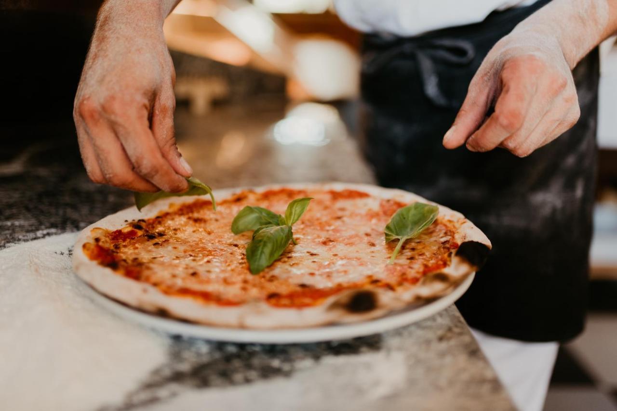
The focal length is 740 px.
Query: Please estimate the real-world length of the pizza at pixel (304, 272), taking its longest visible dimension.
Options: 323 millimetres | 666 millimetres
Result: 323 millimetres
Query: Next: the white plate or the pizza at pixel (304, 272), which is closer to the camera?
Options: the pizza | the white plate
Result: the white plate
